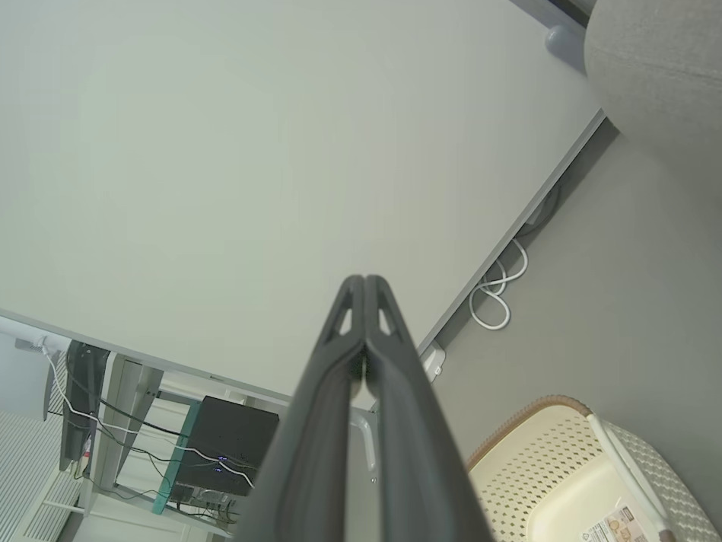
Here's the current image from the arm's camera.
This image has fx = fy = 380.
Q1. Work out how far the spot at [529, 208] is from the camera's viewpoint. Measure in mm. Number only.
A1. 727

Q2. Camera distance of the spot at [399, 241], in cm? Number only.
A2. 75.1

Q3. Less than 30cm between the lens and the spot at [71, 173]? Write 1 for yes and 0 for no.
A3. 0

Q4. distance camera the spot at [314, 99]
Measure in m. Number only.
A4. 0.600

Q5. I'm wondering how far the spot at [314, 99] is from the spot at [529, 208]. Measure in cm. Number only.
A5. 45.8

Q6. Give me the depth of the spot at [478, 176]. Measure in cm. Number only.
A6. 68.6

